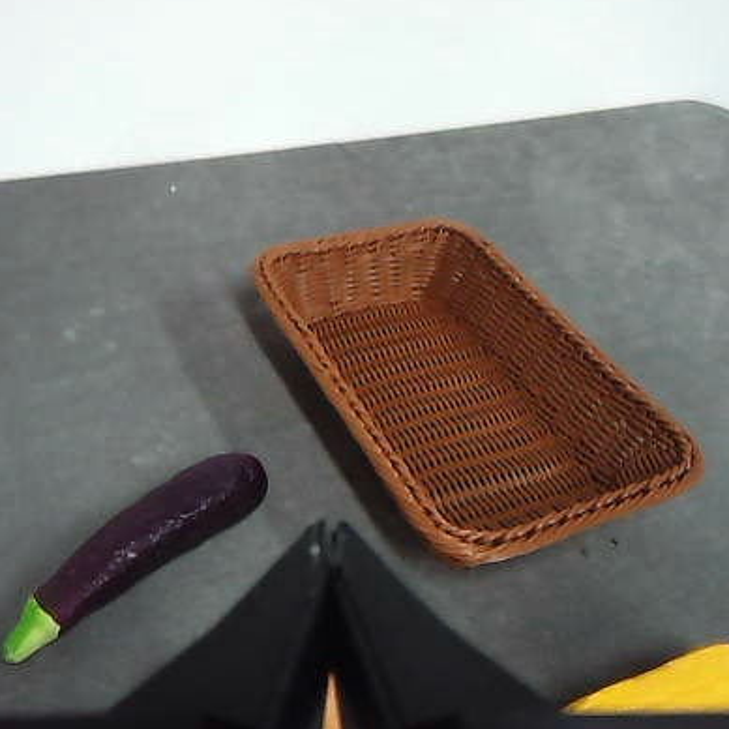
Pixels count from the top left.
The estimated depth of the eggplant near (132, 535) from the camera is 455 mm.
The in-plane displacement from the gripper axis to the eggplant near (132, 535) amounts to 105 mm to the left and 166 mm down.
